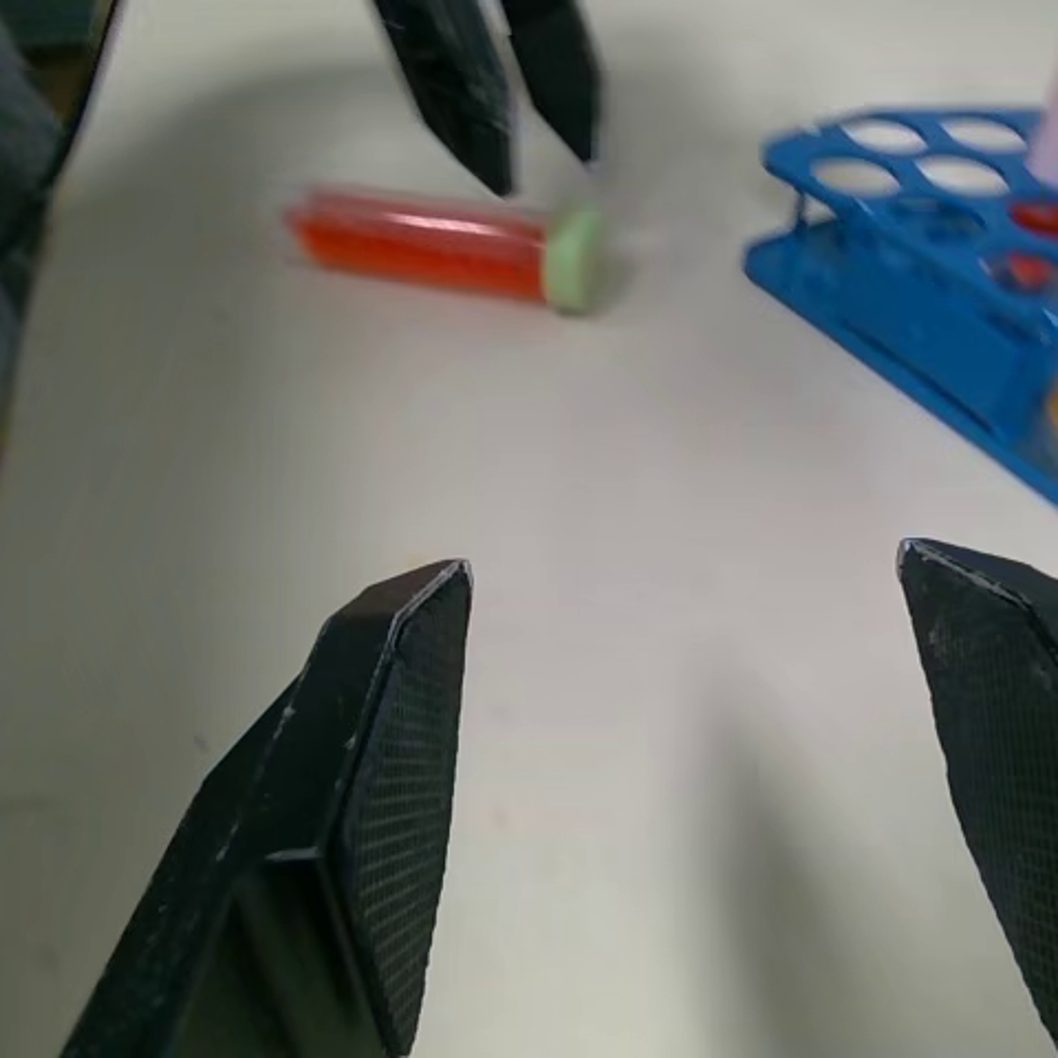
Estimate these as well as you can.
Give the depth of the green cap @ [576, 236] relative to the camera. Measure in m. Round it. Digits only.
0.27

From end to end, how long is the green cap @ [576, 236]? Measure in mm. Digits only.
34

